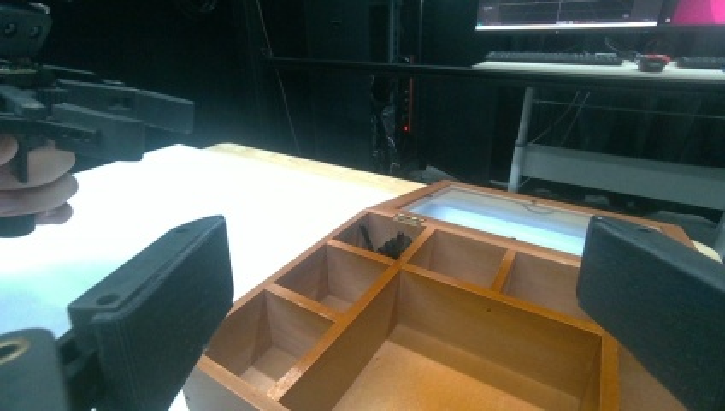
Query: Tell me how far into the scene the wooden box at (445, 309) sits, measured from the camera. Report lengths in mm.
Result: 241 mm
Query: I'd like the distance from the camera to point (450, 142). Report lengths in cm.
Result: 201 cm
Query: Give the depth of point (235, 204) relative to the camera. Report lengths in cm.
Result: 46 cm
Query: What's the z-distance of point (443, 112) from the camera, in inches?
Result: 78 in
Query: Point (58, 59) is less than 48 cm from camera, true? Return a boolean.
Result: false
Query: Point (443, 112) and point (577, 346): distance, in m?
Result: 1.89 m
